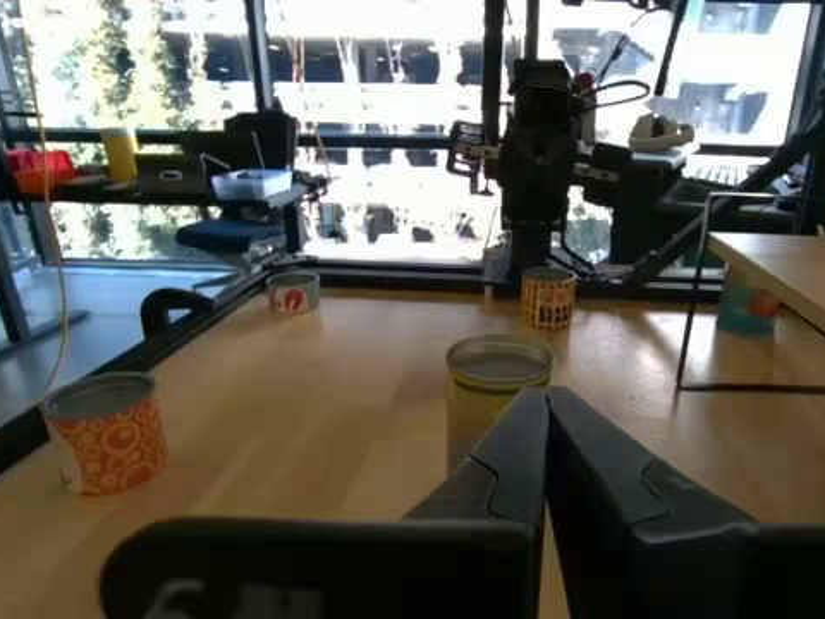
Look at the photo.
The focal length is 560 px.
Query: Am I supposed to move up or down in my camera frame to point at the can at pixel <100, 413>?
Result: Down.
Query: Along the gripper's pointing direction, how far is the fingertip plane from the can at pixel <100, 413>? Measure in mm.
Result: 211 mm.
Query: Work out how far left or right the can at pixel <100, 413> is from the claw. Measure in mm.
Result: 259 mm left.
